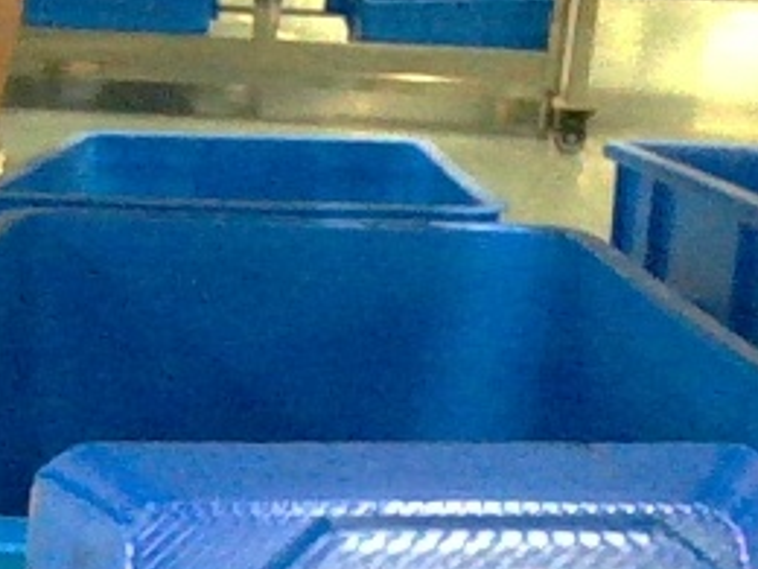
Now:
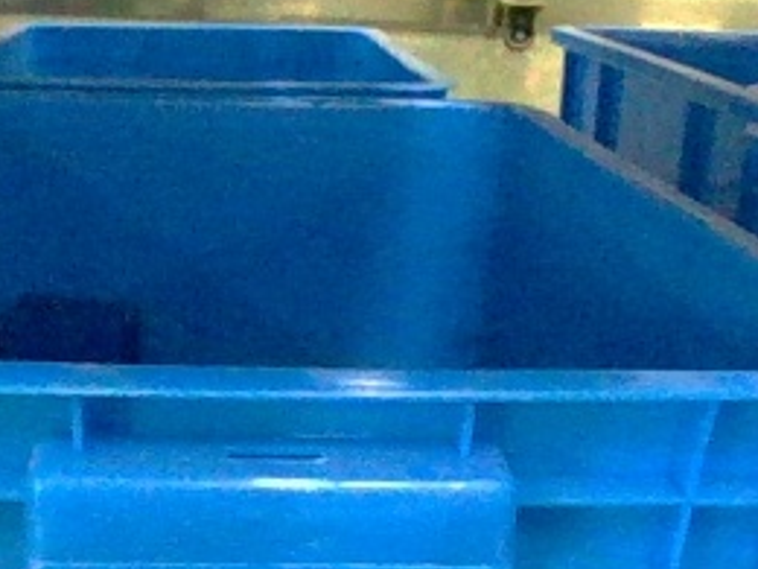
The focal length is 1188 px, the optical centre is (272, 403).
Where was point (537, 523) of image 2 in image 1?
out of view
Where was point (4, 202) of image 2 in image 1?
[62, 316]
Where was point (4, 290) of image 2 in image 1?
[58, 401]
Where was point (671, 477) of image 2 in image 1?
out of view
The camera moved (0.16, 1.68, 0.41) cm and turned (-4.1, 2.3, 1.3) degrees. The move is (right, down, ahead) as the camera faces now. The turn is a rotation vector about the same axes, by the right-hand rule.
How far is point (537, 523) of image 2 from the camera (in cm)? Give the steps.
Same point in image 1: out of view, so can't triangulate
Estimated depth ≈ 26.5 cm
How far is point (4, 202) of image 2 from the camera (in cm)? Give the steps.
Same point in image 1: (62, 316)
Lens distortion: small
With the camera's turn undone = (62, 316) rotated by (4.1, -2.3, -1.3) degrees = (8, 234)
Parallax in y = 234 − 202 = 32 px
Pixels from centre = 234 − 403 = -169 px
Depth = (focal length × move down − pixels from centre × move ahead) ÷ parallax = (1188 × 1.68 − (-169) × 0.41) ÷ 32 = (1995.84 − (-69.29)) ÷ 32 = 2065.13 ÷ 32 = 64.5 cm
